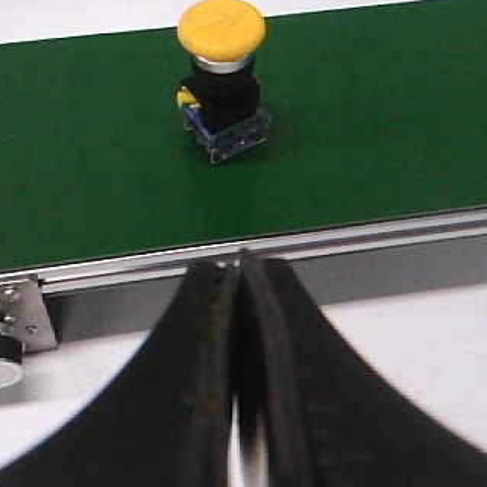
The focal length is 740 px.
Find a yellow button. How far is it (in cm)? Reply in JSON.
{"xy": [220, 28], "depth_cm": 31.1}
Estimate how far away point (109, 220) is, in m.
0.343
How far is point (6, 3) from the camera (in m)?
0.550
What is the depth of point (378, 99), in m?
0.390
